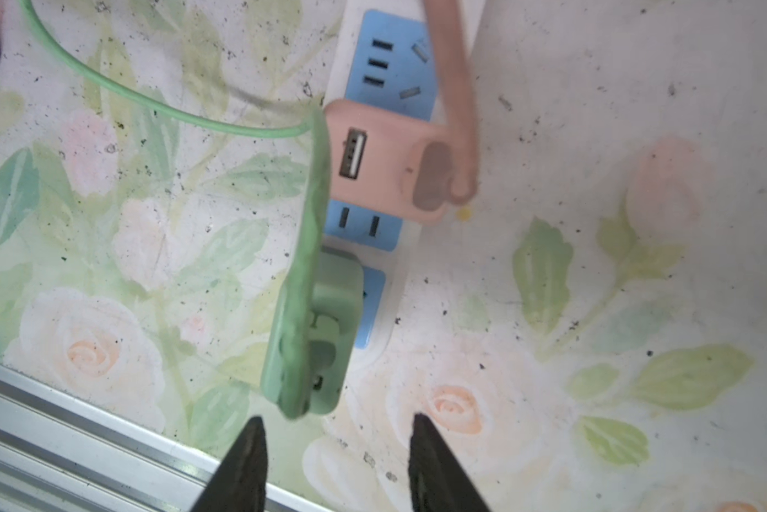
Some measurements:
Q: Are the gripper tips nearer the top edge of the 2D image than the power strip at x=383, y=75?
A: no
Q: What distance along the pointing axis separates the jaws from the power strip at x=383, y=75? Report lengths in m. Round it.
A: 0.09 metres
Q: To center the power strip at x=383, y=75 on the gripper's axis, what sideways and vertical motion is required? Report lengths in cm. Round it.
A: right by 2 centimetres; up by 7 centimetres
